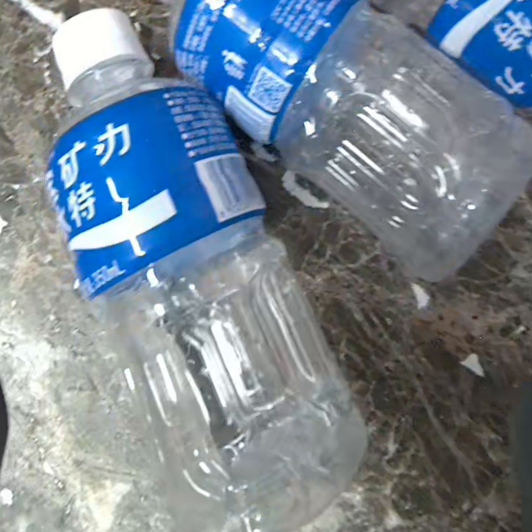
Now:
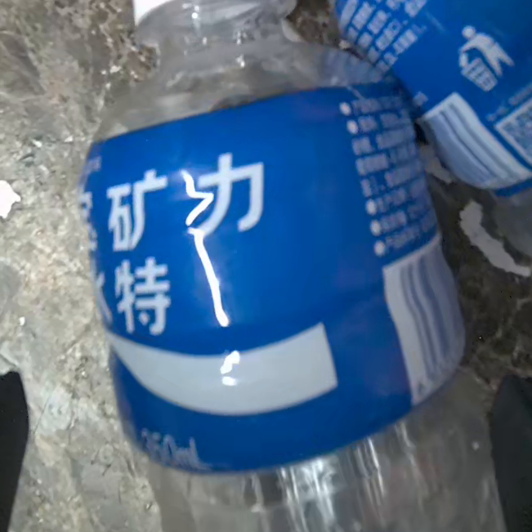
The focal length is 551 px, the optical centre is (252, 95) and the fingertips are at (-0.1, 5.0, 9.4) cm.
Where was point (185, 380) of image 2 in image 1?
[105, 235]
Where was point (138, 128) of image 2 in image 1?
[70, 127]
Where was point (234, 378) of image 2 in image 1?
[127, 224]
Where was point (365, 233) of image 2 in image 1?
[182, 146]
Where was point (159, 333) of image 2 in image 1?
[92, 218]
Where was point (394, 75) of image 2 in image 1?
[205, 87]
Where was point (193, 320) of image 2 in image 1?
[105, 205]
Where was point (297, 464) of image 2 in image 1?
[165, 258]
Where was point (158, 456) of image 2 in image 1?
[101, 281]
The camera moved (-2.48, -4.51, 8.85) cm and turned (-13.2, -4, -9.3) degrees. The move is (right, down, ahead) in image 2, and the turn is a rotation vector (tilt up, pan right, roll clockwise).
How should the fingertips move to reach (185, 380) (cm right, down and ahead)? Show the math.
Same point in image 1: (105, 235)
Lens distortion: small
Corrected for the turn = (105, 235) rotated by (13.2, 4, 9.3) degrees = (139, 83)
Shift in y = 83 - 380 = -297 px
Pixels from centre = 83 - 95 = -12 px
Depth = (focal length · move down - pixels from centre · move ahead) / shift = (551 · (-4.51) - (-12) · 8.85) / (-297) = (-2485.01 - (-106.2)) / (-297) = -2378.81 / (-297) = 8.0 cm
Right of the camera ≈ -1.0 cm
Down from the camera ≈ 3.9 cm
From the fingertips = (right, down, depth) - fingertips = (-1.0, 3.9, 8.0) - (-0.1, 5.0, 9.4) = (-0.9, -1.1, -1.4) cm
If I closed now, would that point be between the fingertips? maybe
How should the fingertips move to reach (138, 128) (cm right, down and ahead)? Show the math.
Same point in image 1: (70, 127)
Lens distortion: small
Corrected for the turn = (70, 127) rotated by (13.2, 4, 9.3) degrees = (116, -27)
Shift in y = -27 - 128 = -155 px
Pixels from centre = -27 - 95 = -122 px
Depth = (focal length · move down - pixels from centre · move ahead) / shift = (551 · (-4.51) - (-122) · 8.85) / (-155) = (-2485.01 - (-1079.7)) / (-155) = -1405.31 / (-155) = 9.1 cm
Right of the camera = (x - centre x) · depth / focal length = (138 - 252) · 9.1 / 551 = -1.9 cm
Down from the camera = (y - centre y) · depth / focal length = (128 - 95) · 9.1 / 551 = 0.5 cm
From the fingertips = (right, down, depth) - fingertips = (-1.9, 0.5, 9.1) - (-0.1, 5.0, 9.4) = (-1.8, -4.5, -0.3) cm
If I closed now, would that point be between the fingertips? no
